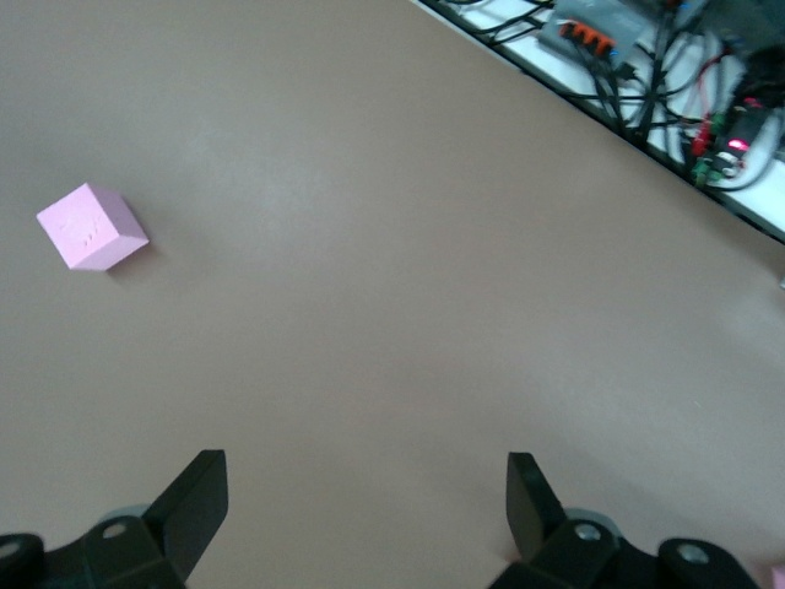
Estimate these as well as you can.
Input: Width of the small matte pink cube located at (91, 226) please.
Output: approx. 8.0 cm
